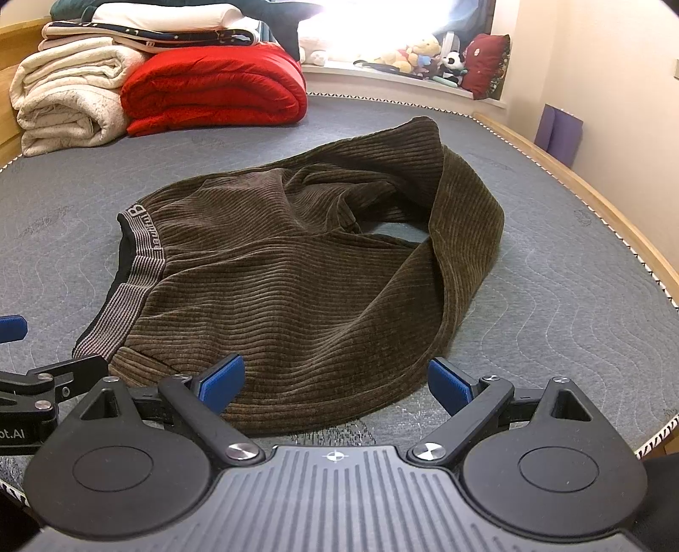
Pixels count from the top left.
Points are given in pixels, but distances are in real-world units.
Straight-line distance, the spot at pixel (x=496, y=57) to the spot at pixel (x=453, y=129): 0.65 metres.
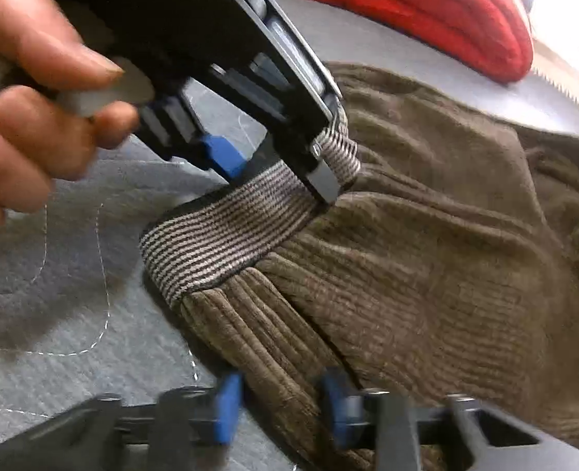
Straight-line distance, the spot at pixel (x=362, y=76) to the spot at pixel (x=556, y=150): 0.26 metres.
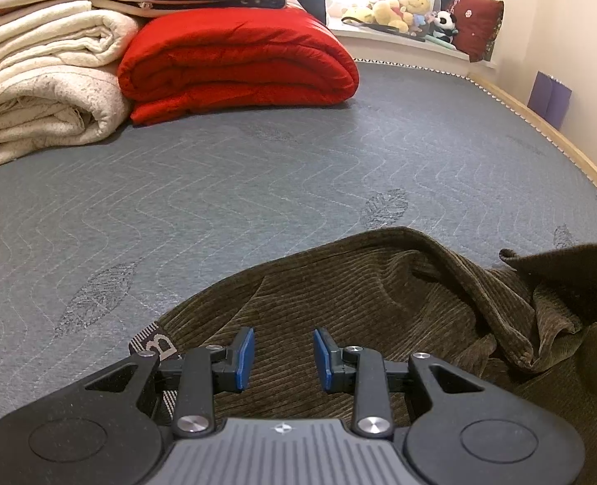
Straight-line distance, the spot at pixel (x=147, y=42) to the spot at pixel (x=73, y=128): 0.27 metres.
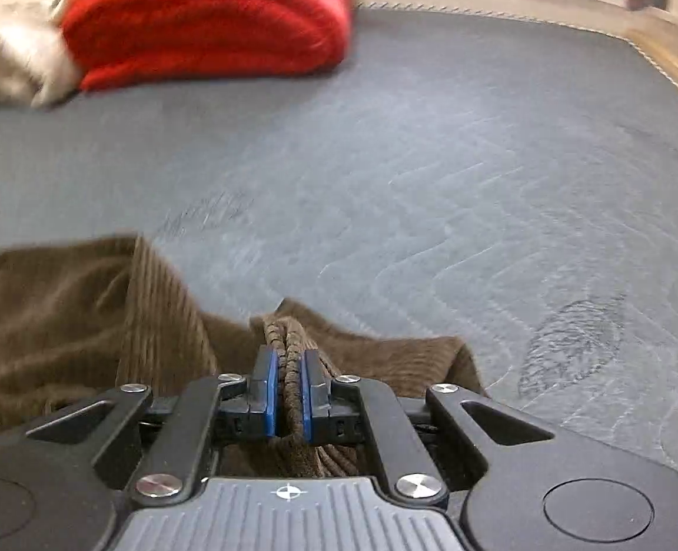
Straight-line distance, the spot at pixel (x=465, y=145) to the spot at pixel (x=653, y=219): 0.30 metres.
